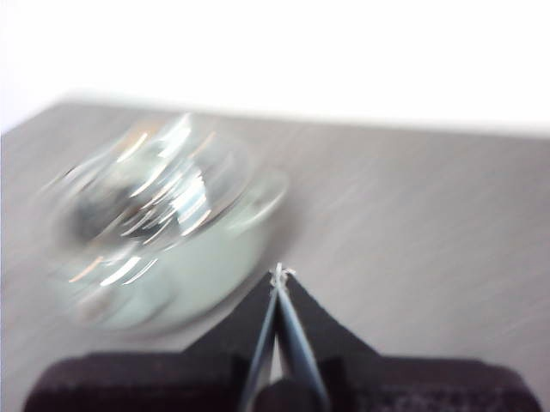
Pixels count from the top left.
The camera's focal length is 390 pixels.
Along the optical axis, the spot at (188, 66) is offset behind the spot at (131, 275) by 19 inches.
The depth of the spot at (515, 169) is 24 inches.
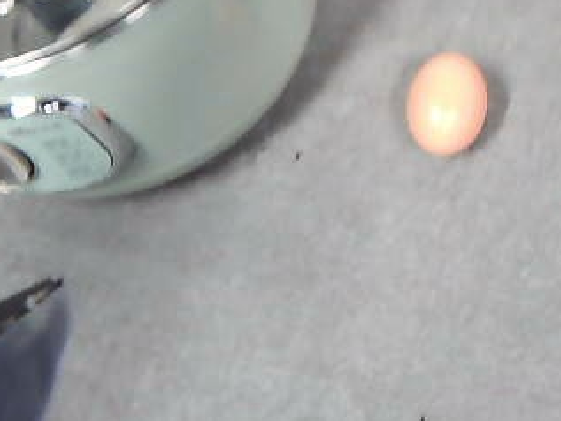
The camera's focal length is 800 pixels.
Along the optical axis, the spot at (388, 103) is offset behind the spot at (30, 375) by 13 inches.
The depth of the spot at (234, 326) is 17 inches.
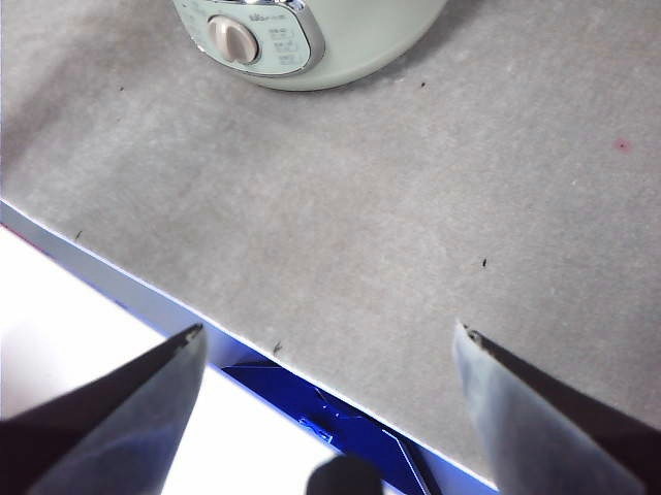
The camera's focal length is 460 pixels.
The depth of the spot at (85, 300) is 15 inches.
